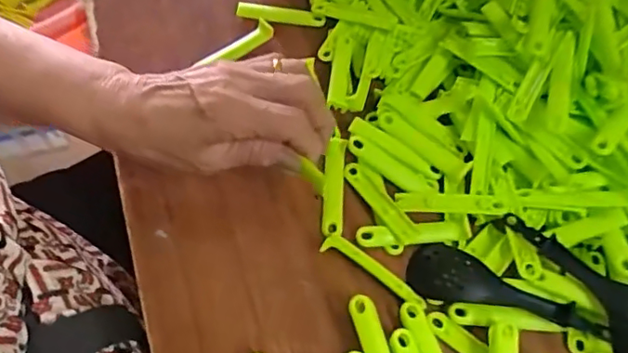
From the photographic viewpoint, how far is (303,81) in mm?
352

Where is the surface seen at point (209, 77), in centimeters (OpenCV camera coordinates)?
(-6.4, -6.0, 34.3)

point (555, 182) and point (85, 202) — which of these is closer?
point (555, 182)

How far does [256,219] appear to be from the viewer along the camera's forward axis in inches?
15.42

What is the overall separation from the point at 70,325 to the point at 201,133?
12.8 centimetres

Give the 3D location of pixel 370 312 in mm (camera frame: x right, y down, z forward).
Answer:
(34, 81, 334)

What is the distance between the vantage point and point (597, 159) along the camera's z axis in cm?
38.6

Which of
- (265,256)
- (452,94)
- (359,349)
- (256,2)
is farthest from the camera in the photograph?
(256,2)

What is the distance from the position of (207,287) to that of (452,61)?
264 mm

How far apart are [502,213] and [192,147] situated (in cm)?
21.0

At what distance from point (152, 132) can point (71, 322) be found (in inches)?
4.56

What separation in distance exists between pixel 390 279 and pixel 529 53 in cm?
19.5

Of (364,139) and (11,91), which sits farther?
(364,139)

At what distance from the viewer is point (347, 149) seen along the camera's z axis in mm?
410

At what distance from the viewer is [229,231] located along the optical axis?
0.386 metres

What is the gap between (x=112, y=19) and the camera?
0.489m

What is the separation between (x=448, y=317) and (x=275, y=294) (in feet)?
0.363

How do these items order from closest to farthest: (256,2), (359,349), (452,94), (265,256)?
(359,349) → (265,256) → (452,94) → (256,2)

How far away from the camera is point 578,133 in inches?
15.71

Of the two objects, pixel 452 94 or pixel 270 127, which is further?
pixel 452 94

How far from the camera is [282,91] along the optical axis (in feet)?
1.139

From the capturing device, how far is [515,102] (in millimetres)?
408

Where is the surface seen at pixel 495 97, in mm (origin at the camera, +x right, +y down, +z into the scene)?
(138, -60, 425)
